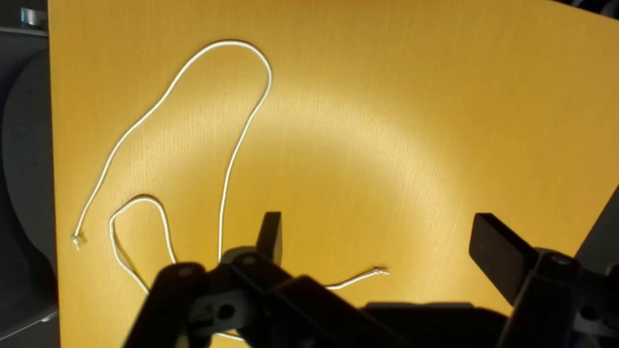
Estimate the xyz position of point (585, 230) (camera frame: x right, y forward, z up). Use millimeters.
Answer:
(496, 641, -99)

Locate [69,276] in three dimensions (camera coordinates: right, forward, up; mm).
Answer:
(-426, 626, -177)

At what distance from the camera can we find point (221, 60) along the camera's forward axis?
0.498m

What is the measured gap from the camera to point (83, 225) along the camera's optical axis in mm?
588

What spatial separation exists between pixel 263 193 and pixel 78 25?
343 mm

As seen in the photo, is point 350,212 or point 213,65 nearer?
point 213,65

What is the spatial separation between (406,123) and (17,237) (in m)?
0.736

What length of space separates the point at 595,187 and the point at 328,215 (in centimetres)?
45.8

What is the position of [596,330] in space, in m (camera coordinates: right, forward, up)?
(0.092, 0.114, -0.050)

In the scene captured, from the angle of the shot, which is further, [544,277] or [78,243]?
[78,243]

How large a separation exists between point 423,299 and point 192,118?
0.538 meters

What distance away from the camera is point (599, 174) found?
0.597m

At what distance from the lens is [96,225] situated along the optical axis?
1.931 feet

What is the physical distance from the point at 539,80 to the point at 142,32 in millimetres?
573

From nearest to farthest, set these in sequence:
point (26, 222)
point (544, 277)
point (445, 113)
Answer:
point (544, 277) < point (445, 113) < point (26, 222)

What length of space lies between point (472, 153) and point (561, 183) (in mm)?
174

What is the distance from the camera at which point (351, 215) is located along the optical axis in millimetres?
608

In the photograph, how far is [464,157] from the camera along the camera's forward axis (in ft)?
1.882

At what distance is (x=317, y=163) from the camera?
56.7 centimetres

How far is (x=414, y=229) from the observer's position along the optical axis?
624mm

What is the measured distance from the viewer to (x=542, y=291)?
0.303ft

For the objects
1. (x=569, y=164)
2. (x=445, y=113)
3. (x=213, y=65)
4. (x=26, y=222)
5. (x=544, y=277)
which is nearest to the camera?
(x=544, y=277)

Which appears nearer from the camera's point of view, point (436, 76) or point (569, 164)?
point (436, 76)
